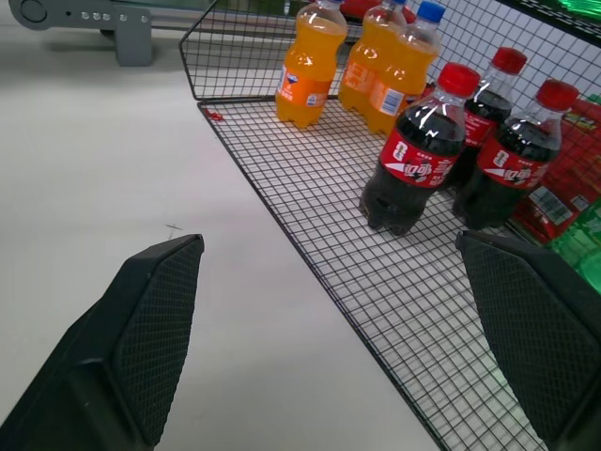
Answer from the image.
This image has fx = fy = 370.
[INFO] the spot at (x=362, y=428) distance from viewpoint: 22.5 centimeters.
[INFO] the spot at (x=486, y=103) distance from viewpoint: 36.6 centimeters.
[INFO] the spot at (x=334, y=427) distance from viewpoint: 22.1 centimeters.
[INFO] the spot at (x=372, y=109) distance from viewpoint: 47.6 centimeters.
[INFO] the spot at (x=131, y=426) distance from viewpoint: 6.2 centimeters.
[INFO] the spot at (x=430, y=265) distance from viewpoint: 35.2 centimeters.
